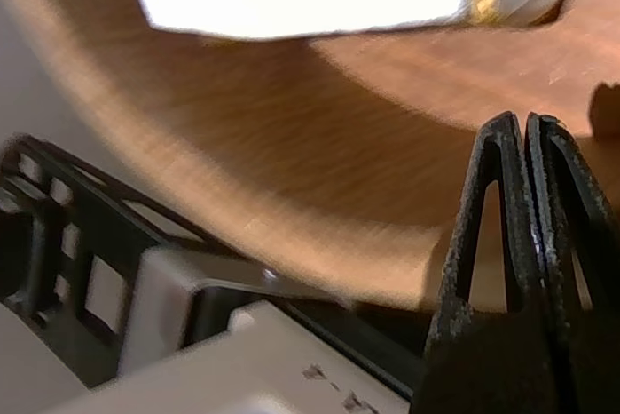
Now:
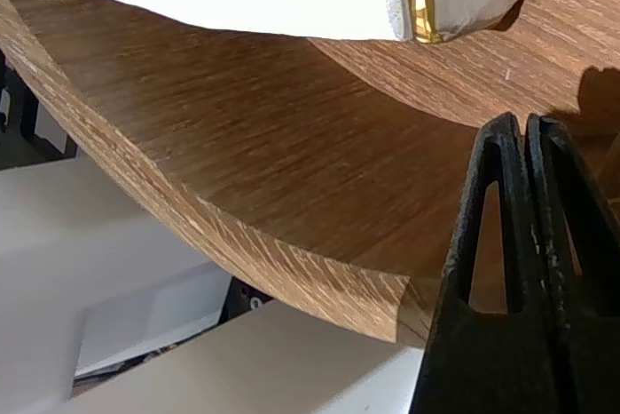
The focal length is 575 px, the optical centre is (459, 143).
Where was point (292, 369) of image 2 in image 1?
out of view
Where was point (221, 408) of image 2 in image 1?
out of view
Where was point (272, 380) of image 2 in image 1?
out of view
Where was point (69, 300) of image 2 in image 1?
out of view
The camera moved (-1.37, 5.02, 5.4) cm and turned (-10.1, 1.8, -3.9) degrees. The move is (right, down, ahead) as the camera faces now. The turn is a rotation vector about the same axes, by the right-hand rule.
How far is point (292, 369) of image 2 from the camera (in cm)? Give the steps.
In image 1: out of view, so can't triangulate
Estimated depth ≈ 17.8 cm
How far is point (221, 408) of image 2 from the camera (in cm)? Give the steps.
In image 1: out of view, so can't triangulate
Estimated depth ≈ 15.9 cm
